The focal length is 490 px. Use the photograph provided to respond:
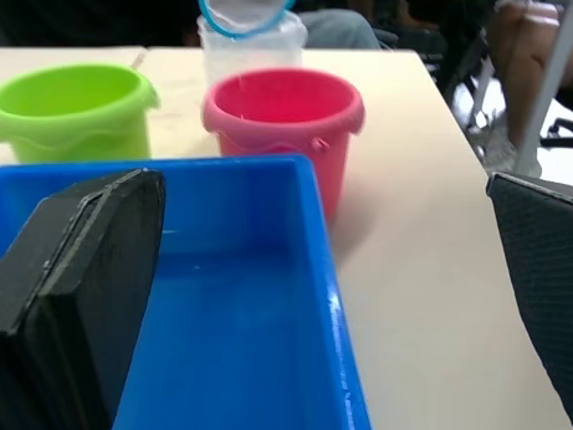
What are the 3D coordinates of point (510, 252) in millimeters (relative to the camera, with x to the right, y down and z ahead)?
(42, 7, 92)

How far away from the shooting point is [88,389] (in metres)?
0.065

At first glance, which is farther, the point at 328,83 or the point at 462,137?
the point at 462,137

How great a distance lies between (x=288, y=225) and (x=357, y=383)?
143 mm

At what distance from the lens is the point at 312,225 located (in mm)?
239

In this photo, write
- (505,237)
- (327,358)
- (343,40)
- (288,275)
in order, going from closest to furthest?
(505,237), (327,358), (288,275), (343,40)

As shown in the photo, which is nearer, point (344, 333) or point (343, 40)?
point (344, 333)

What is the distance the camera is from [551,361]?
79mm

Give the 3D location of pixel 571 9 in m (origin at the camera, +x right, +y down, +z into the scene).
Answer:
(0.676, -0.490, 1.130)

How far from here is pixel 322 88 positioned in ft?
1.204

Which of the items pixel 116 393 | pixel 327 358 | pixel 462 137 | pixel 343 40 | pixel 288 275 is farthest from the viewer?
pixel 343 40

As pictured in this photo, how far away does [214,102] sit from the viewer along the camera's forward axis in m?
0.333

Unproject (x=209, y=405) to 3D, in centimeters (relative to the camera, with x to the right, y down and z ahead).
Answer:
(-3.5, 8.6, 22.2)

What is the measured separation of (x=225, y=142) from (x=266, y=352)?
142 mm

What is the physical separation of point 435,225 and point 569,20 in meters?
1.086

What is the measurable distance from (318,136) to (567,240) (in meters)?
0.238

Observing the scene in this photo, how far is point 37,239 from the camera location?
6.4 cm

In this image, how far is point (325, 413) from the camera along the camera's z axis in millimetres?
183

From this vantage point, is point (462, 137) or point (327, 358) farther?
point (462, 137)

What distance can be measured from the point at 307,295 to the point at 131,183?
0.158 metres

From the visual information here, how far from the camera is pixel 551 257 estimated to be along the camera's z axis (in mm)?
77

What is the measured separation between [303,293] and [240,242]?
7.9 centimetres

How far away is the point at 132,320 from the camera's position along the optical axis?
0.259 ft
